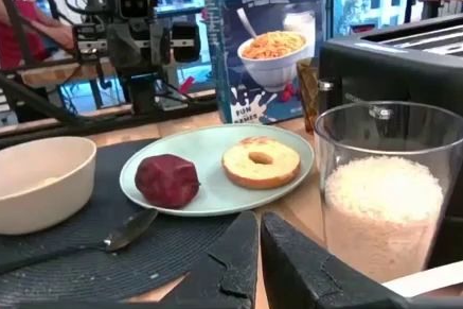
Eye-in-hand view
Prompt: How wide does the dark-red fruit seen at (165,178) measure? Use a full sentence.
Response: The width across the dark-red fruit seen at (165,178) works out to 7.1 centimetres.

Prompt: I'd like the distance from the camera to the bagel. Use a full sentence.
Response: The distance between the camera and the bagel comes out to 43.6 centimetres.

Prompt: Roughly how far is the blue cereal box seen at (265,14) from the spoon seen at (123,236) in the actual scene? Use a full sentence.
Response: Measured in 3D, the distance from the blue cereal box seen at (265,14) to the spoon seen at (123,236) is 41.5 centimetres.

Prompt: As seen in the photo, which lies farther from the camera: the dark-red fruit seen at (165,178) or the blue cereal box? Use a full sentence.
Response: Between the dark-red fruit seen at (165,178) and the blue cereal box, the one lying at greater depth is the blue cereal box.

